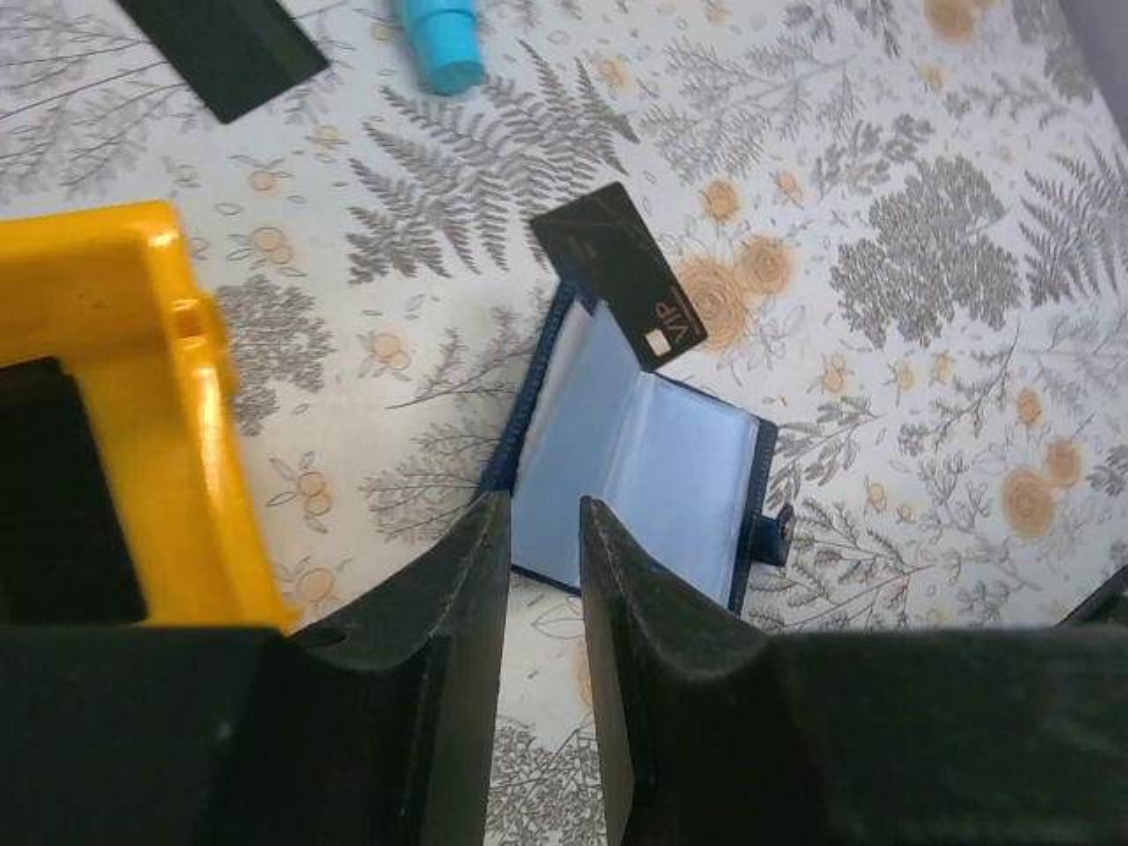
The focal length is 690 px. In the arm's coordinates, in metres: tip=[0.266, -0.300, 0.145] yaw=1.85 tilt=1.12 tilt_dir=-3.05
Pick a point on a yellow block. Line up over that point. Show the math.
Yellow block: at (159, 406)
Spot straight below the gripper: (425, 540)
Error right in the image ≈ -0.097 m
Error up in the image ≈ 0.043 m
Image right, in the arm's axes = (cos(yaw), sin(yaw)) = (cos(1.85), sin(1.85)) = (-0.276, 0.961)
Image up, in the arm's axes = (-sin(yaw), cos(yaw)) = (-0.961, -0.276)
Move = error right × image right + error up × image up = -0.097 × (-0.276, 0.961) + 0.043 × (-0.961, -0.276) = (-0.015, -0.105) m
Goal = tip + move = (0.266, -0.300) + (-0.015, -0.105) = (0.251, -0.405) m
Distance to move = √((-0.015)² + (-0.105)²) = 0.106 m
Already lined up (within 0.02 m)? 0.106 ≥ 0.02, so no
